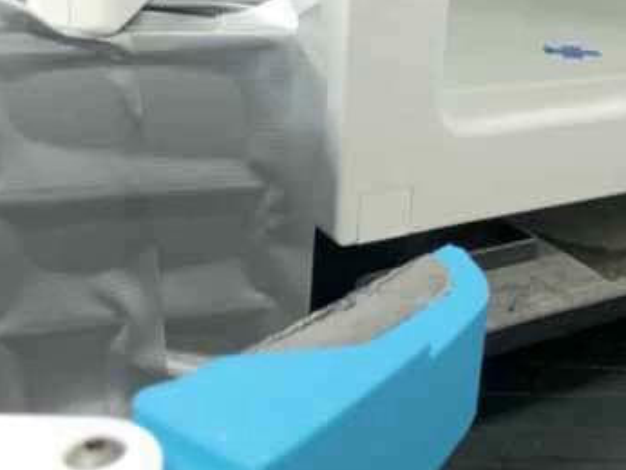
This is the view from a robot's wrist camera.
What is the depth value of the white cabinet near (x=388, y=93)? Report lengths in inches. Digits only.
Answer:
8.9
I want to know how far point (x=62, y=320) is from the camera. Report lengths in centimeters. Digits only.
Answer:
21.1
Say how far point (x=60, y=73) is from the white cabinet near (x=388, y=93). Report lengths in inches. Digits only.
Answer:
3.6
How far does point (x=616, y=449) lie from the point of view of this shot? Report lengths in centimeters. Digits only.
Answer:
22.2
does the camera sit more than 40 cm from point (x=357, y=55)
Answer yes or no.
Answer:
no
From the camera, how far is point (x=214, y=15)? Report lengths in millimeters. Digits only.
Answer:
202
